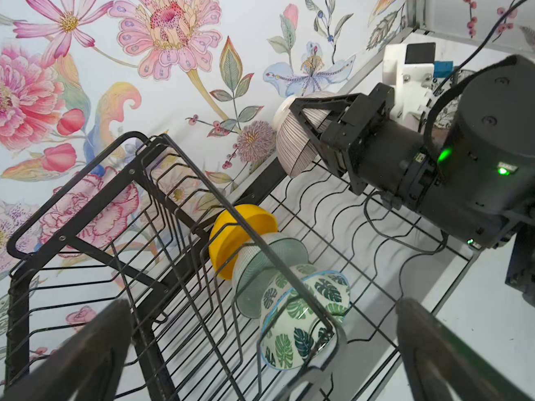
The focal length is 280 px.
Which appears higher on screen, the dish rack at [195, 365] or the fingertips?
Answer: the fingertips
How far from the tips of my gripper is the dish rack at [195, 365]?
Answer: about 38.7 cm
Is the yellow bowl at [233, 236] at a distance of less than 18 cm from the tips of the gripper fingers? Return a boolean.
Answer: false
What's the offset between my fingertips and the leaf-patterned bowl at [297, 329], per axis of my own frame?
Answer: right 3.4 cm / down 17.3 cm / forward 11.2 cm
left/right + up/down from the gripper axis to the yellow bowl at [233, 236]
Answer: left 3.7 cm / down 16.1 cm
